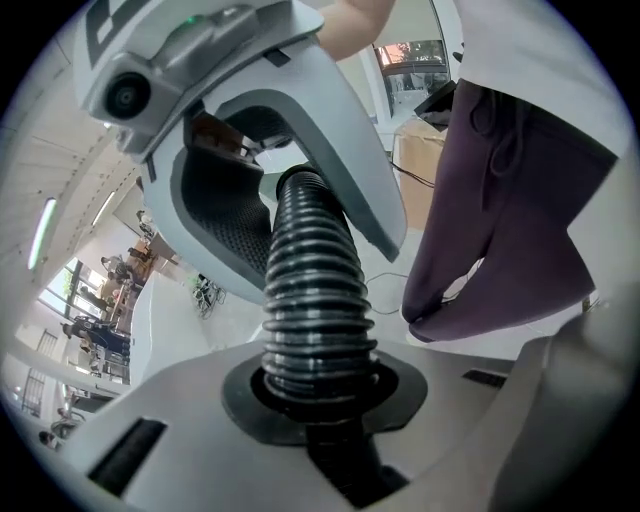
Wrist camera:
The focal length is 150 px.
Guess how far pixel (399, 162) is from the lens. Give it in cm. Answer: 75.0 cm
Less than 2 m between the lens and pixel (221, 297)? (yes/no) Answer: yes
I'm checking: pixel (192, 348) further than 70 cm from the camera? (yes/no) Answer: yes
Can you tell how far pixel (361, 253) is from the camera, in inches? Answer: 43.8 in
